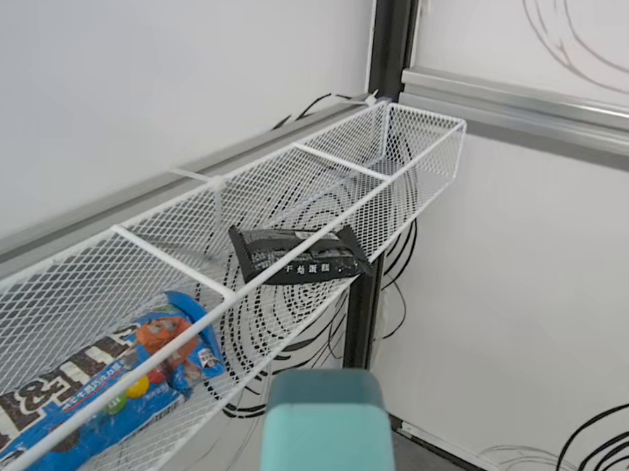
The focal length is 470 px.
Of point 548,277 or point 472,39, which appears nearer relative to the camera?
point 472,39

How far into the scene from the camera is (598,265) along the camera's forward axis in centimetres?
46.5

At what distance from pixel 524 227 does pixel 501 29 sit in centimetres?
18.3

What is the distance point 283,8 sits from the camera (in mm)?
344

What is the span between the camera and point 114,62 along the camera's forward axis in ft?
0.814

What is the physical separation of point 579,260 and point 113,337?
44.8 centimetres

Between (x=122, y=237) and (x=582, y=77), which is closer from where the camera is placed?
(x=122, y=237)

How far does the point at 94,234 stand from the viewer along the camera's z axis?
0.793ft

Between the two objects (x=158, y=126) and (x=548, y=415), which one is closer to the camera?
(x=158, y=126)

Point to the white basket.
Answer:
(419,167)

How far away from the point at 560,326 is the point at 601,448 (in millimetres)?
149

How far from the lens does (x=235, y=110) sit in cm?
33.0

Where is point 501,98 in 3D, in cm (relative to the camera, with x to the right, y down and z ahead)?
(16.5, -11.1, 42.1)

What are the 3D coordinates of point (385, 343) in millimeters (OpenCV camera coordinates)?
(100, 144, 651)

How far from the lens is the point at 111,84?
24.9cm

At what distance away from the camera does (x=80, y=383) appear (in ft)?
0.627

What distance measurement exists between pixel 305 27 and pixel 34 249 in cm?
24.4

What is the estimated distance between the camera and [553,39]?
413 mm
